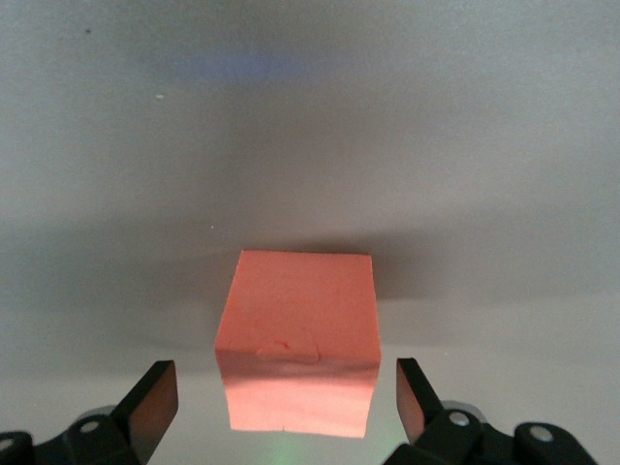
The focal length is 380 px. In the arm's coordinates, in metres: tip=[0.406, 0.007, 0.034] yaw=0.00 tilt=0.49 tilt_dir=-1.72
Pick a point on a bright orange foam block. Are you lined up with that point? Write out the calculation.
Bright orange foam block: at (297, 349)
Spot straight below the gripper: (287, 370)
Error right in the image ~ 0.006 m
Error up in the image ~ 0.032 m
Image right, in the arm's axes = (cos(yaw), sin(yaw)) = (cos(0.00), sin(0.00)) = (1.000, 0.000)
Image up, in the arm's axes = (-sin(yaw), cos(yaw)) = (0.000, 1.000)
Move = error right * image right + error up * image up = 0.006 * (1.000, 0.000) + 0.032 * (0.000, 1.000) = (0.006, 0.032) m
Target = tip + move = (0.406, 0.007) + (0.006, 0.032) = (0.412, 0.039) m
Distance to move = sqrt(0.006**2 + 0.032**2) = 0.033 m
Lined up (within 0.02 m)? 0.033 >= 0.02, so no
